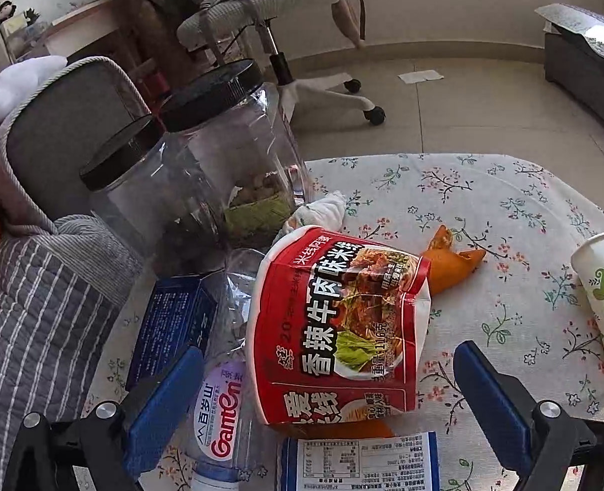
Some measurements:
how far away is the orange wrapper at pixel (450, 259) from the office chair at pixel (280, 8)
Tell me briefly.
It comes to 690 mm.
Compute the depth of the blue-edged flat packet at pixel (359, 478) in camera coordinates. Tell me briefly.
135 mm from the camera.
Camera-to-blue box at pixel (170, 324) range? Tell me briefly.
Its depth is about 225 mm.
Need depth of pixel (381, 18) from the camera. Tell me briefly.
Depth: 1162 mm.
